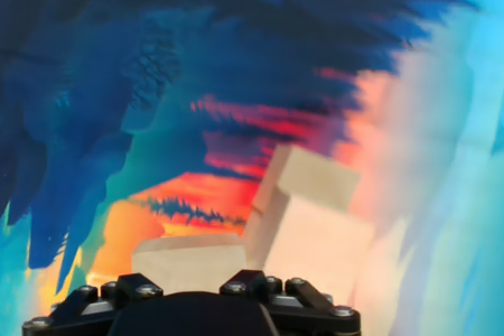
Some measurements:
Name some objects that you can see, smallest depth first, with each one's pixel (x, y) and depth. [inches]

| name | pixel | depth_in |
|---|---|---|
| white block | [323, 245] | 13.2 |
| white block | [291, 170] | 15.4 |

